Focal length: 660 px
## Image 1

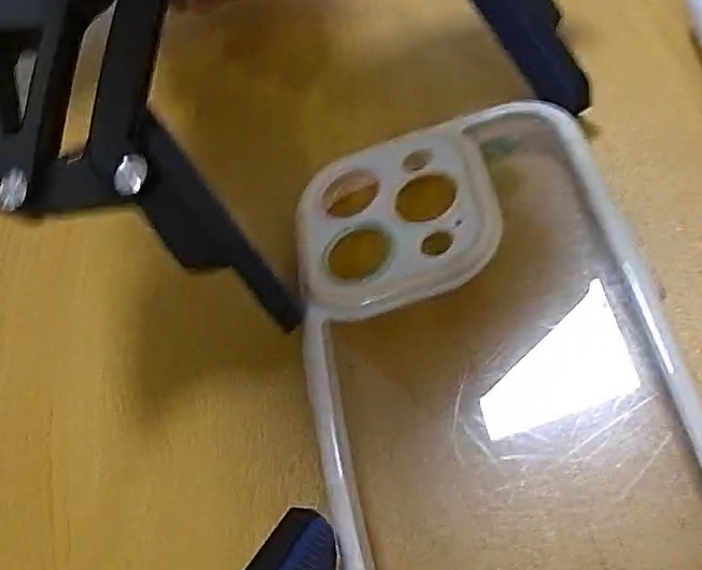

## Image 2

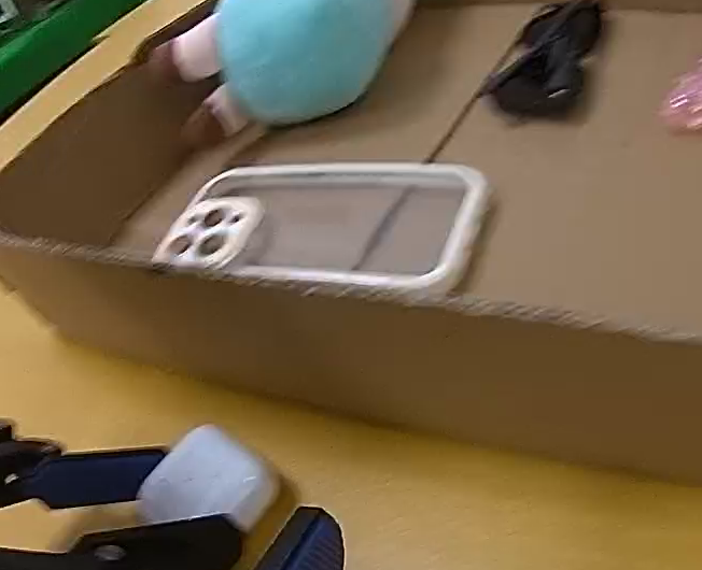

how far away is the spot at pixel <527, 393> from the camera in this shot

Roughly 15.7 centimetres.

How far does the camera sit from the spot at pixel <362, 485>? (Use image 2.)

Its depth is about 20.8 centimetres.

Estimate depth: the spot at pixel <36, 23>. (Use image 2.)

Its depth is about 113.2 centimetres.

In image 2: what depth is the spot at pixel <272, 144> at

Approximately 37.4 centimetres.

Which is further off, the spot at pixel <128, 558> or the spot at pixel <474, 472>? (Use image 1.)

The more distant is the spot at pixel <128, 558>.

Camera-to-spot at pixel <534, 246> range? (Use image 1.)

It's roughly 14.8 centimetres from the lens.

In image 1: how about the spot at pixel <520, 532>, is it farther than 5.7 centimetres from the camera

yes

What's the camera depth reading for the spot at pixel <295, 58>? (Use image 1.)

It's roughly 22.1 centimetres from the lens.

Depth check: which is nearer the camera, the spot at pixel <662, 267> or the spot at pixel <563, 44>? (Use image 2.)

That's the spot at pixel <662, 267>.

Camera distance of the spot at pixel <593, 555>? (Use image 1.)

It's roughly 10.9 centimetres from the lens.

